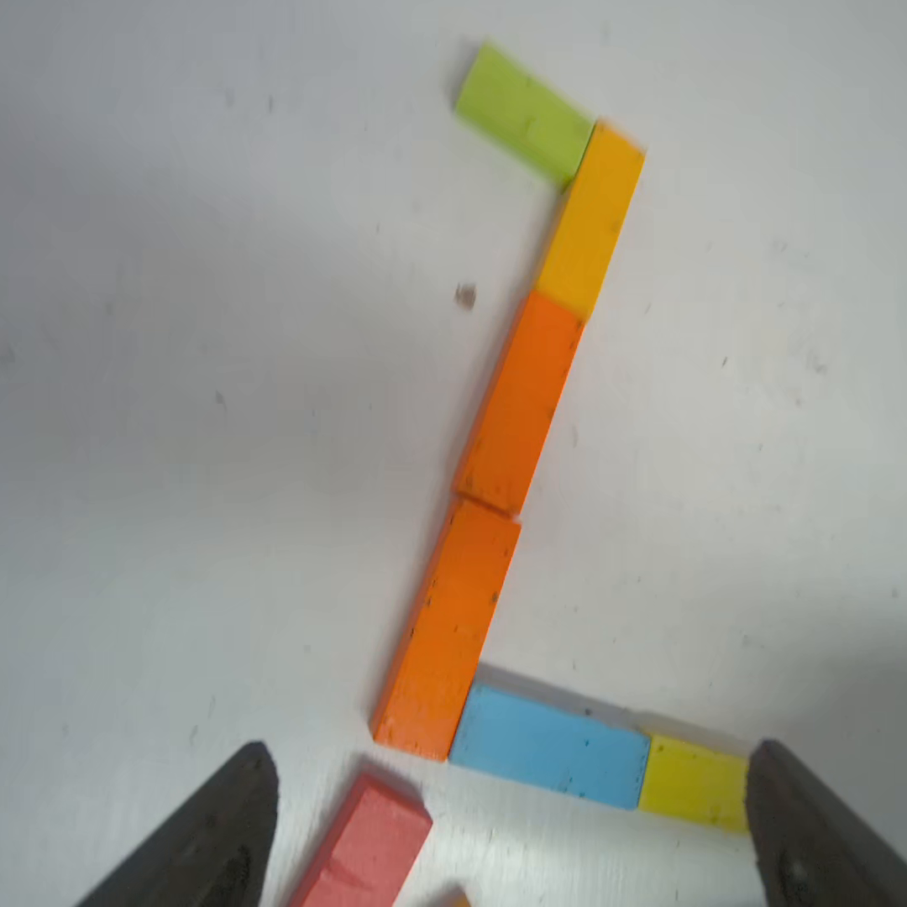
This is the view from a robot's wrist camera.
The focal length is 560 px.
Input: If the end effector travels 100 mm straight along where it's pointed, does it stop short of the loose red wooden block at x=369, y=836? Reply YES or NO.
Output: NO
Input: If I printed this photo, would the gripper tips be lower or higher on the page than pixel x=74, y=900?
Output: The gripper tips are higher in the photo.
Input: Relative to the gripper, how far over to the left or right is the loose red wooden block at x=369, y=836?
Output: Measured sideways from the fingers, the position of the loose red wooden block at x=369, y=836 is 42 mm left.
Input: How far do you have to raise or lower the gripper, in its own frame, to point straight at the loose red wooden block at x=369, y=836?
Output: For the arm to point straight at the loose red wooden block at x=369, y=836, its up/down shift in the gripper frame is 120 mm down.
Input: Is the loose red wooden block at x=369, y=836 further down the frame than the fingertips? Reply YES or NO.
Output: YES.
